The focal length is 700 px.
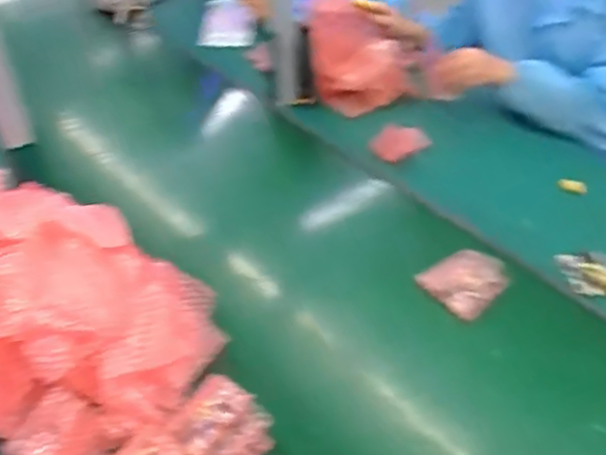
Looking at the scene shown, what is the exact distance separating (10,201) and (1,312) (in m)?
0.22

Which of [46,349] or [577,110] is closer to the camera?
[46,349]

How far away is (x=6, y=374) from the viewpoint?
0.86 meters

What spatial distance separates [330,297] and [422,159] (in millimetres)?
553

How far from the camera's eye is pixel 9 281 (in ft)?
2.82

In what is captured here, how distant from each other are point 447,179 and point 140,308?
2.053 feet

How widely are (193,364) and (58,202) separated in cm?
31.8

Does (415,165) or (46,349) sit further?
(415,165)

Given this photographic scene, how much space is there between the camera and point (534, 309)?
37.70 inches

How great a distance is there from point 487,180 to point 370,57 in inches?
13.34

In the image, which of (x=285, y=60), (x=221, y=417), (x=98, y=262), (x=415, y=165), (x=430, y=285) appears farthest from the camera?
(x=285, y=60)

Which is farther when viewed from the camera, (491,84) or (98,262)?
(491,84)

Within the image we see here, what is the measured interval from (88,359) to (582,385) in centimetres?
64.0

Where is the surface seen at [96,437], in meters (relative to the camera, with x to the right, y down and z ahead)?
(-0.255, 0.259, 0.848)

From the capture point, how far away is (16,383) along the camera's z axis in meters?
0.85

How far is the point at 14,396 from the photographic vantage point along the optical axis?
33.35 inches

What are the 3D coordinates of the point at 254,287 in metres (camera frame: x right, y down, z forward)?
(-0.131, 0.161, 1.865)

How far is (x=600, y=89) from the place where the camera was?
1332 mm

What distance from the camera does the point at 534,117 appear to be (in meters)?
1.37

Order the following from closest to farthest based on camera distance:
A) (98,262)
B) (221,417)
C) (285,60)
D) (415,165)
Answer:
1. (221,417)
2. (98,262)
3. (415,165)
4. (285,60)

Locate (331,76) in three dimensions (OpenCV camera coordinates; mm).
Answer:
(55, -304, 1416)

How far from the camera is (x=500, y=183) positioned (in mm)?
1257

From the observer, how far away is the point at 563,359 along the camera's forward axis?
93.9cm
